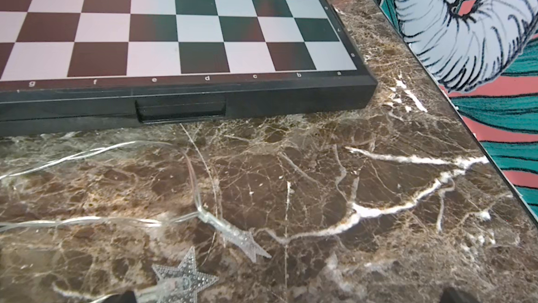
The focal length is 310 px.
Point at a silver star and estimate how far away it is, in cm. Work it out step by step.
Position in the image: (183, 281)
Edge pixels: (157, 284), (212, 284)
Size in the image = 212 - 157 = 55 px
Actual size ~ 2.6 cm
Distance = focal length * actual size / size in the image = 310 * 2.6 / 55 = 14.7 cm
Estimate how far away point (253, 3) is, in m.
0.268
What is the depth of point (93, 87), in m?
0.181
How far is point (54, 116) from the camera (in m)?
0.181
